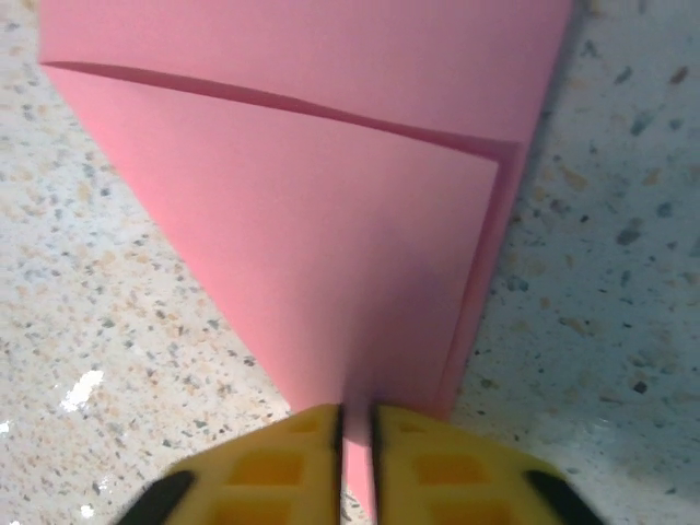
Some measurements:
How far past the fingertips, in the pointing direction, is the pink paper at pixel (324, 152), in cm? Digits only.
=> 1.2
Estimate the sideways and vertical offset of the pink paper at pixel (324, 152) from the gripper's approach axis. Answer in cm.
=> 0.6 to the left, then 5.6 up
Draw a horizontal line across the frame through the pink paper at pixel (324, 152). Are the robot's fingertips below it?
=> yes
